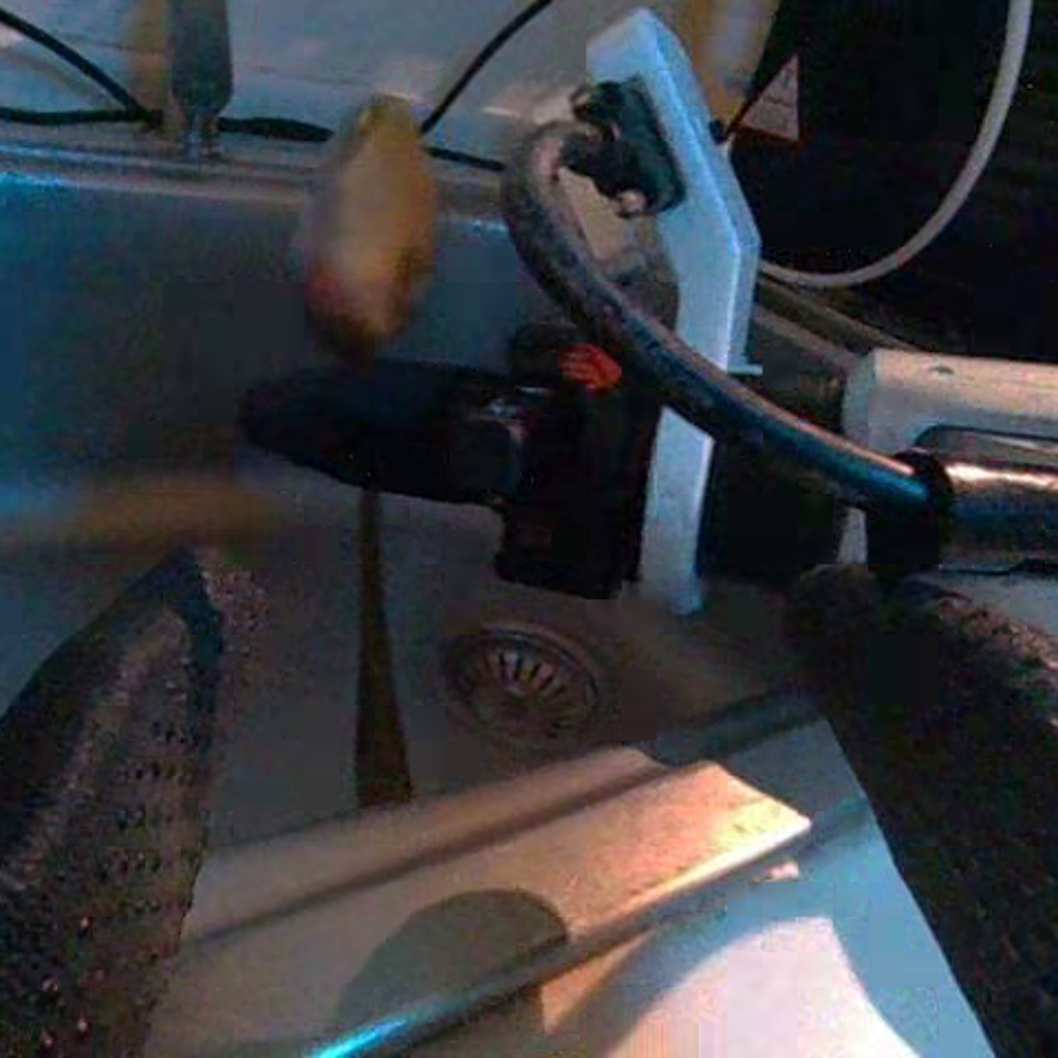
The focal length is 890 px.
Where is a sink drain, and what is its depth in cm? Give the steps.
Position in the image: (521, 682)
Edges: (452, 689), (598, 689)
Apparent span = 598 - 452 = 146 px
Physical span ≈ 7.4 cm
Distance from the camera = focal length * physical span / apparent span = 890 * 7.4 / 146 = 45.1 cm
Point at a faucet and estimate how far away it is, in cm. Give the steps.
Position in the image: (203, 71)
Edges: (170, 79), (231, 75)
Apparent span = sqrt((231 - 170)^2 + (79 - 75)^2) = 61 px
Physical span ≈ 2.8 cm
Distance from the camera = focal length * physical span / apparent span = 890 * 2.8 / 61 = 40.9 cm
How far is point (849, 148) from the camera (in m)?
0.461
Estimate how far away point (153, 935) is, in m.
0.072
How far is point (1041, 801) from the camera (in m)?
0.064
